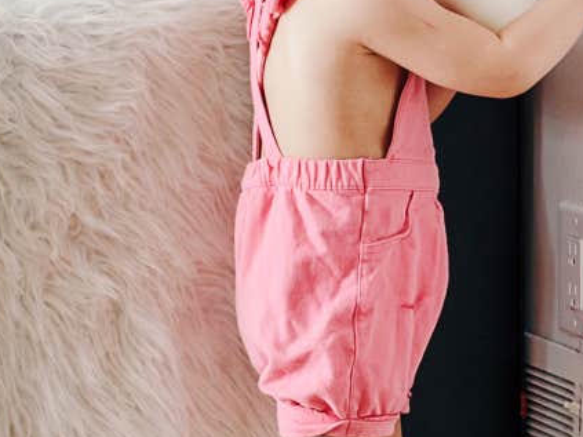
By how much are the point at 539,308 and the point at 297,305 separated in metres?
0.34

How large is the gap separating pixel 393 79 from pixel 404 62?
0.12 feet

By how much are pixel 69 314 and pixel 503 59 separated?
16.8 inches

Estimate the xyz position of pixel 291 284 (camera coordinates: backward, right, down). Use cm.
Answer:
(-139, 0, 5)

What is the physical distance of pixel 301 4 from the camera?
4.65 feet

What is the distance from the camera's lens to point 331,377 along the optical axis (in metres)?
1.39

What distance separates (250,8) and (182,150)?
138 millimetres

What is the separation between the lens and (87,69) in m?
1.47

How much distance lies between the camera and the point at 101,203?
1.48 meters

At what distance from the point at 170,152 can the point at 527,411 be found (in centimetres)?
45

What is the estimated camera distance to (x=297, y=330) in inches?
55.2

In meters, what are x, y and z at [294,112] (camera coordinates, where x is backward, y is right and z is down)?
(-1.41, 0.00, -0.09)

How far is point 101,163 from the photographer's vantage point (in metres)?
1.47

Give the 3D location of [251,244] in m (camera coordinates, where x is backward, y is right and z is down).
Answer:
(-1.44, -0.03, 0.02)

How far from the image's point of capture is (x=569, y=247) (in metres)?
1.58

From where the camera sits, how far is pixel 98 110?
1471mm

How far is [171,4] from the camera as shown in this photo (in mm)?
1511

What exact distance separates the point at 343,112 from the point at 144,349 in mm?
277
